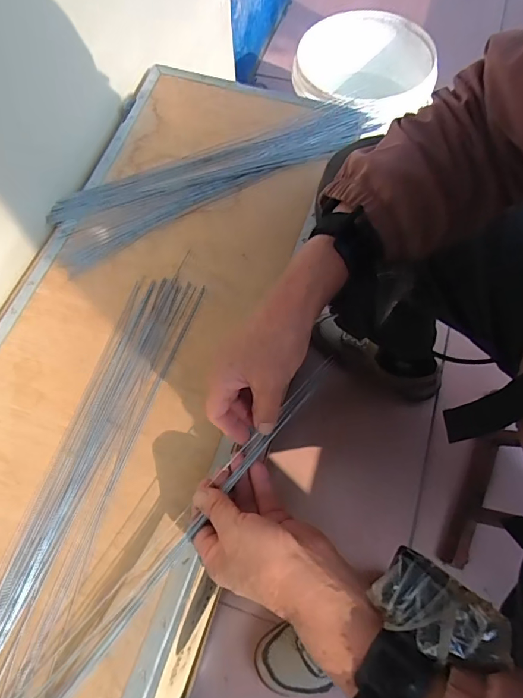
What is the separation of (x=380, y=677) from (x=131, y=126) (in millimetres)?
670

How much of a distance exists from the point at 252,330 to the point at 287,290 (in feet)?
0.134

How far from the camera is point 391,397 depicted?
83.0 cm

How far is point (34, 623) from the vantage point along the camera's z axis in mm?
400

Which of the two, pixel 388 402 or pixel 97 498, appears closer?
pixel 97 498

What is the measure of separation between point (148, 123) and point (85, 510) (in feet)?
1.669

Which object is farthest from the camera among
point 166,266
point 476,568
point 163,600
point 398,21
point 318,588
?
point 398,21

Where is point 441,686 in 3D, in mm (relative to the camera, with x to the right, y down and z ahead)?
(101, 189, 260)

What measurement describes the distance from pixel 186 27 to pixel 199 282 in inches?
23.06

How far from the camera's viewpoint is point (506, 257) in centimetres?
49.5

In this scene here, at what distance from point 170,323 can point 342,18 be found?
766 millimetres

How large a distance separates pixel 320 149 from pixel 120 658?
602 millimetres

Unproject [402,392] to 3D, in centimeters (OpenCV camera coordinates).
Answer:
(25.0, 7.7, 82.4)

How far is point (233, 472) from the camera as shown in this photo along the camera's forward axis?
1.329ft

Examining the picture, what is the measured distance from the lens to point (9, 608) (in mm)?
408

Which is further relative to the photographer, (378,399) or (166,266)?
(378,399)

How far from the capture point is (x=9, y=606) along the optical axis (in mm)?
408

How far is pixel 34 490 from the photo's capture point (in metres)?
0.452

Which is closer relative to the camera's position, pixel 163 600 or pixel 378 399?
pixel 163 600

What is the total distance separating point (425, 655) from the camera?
0.881 feet

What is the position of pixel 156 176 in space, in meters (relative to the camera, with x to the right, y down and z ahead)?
(-0.138, -0.226, 0.605)

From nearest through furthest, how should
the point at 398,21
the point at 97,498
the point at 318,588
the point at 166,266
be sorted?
the point at 318,588 < the point at 97,498 < the point at 166,266 < the point at 398,21

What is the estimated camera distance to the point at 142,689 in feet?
1.227
